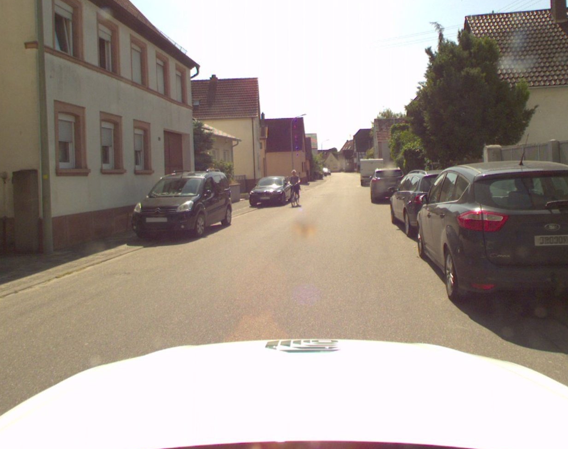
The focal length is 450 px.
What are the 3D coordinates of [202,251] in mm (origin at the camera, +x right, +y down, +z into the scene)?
(-1721, 525, 9561)

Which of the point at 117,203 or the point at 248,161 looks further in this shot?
the point at 248,161

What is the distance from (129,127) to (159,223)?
4.18 meters

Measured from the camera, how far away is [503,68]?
18048 mm

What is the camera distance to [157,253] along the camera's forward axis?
9790 mm

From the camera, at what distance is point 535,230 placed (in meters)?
4.55

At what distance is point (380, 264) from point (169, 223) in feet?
20.0

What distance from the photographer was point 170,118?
17.0 meters

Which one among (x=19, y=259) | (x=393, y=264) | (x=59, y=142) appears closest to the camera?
(x=393, y=264)

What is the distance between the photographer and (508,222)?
14.9 ft

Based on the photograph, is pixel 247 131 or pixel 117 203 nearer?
pixel 117 203

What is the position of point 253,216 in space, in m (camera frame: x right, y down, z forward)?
(-1.23, -0.37, 17.86)

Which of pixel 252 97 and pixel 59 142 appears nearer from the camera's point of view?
pixel 59 142

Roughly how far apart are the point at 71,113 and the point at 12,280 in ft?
16.5

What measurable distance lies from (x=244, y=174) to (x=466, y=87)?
25.2 m

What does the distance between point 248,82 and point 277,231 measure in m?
32.7

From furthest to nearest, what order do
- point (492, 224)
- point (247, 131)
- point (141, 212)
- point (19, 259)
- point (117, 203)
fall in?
point (247, 131), point (117, 203), point (141, 212), point (19, 259), point (492, 224)

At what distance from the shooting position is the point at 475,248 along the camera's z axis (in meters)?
4.69

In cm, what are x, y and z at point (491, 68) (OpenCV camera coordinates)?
(803, -593, 1647)

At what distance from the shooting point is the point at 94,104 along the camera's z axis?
11979 mm

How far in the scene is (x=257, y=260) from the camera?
806 centimetres

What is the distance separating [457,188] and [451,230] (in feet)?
1.93

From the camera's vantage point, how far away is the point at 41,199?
1003 centimetres
